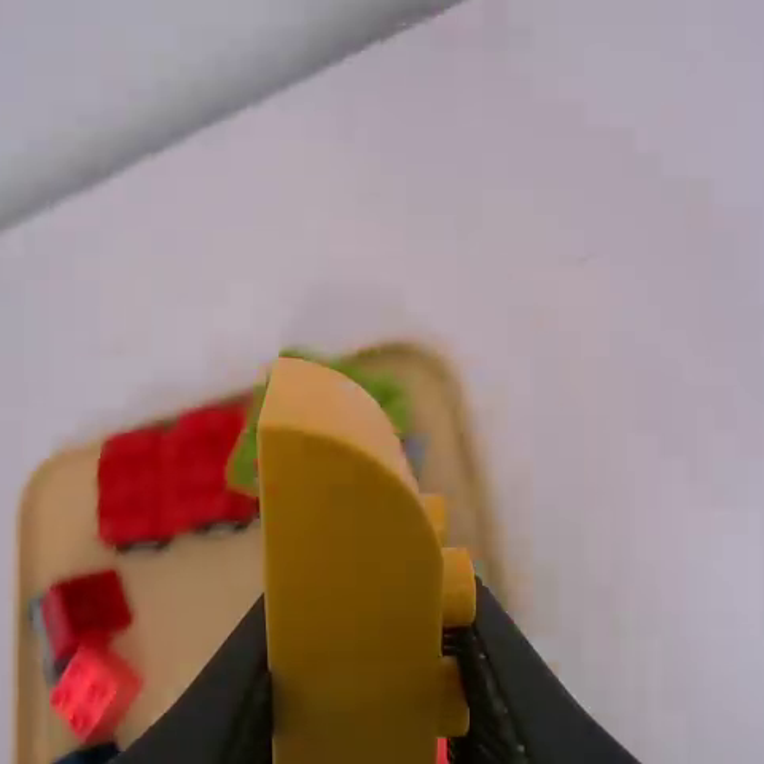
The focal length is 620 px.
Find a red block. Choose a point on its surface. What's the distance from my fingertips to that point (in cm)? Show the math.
Where the fingertips would meet: at (371, 613), depth ≈ 9.5 cm
Red block: at (94, 693), depth ≈ 29.8 cm
Ahead = object depth - fingertip depth = 29.8 - 9.5 = 20.3 cm
Right of the fingertips ≈ -13.3 cm
Down from the fingertips ≈ 11.3 cm
Total distance = √(ahead² + right² + down²) = √(20.3² + (-13.3)² + 11.3²) = 26.8 cm
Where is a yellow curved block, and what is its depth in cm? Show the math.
Position in the image: (360, 675)
Opposite edges: (266, 566), (442, 555)
Apparent span = √((442 - 266)² + (566 - 555)²) = 176 px
Physical span ≈ 1.8 cm
Distance from the camera = focal length × physical span / apparent span = 620 × 1.8 / 176 = 6.3 cm
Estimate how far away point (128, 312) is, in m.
0.39
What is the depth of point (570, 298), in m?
0.28
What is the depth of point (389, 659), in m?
0.06
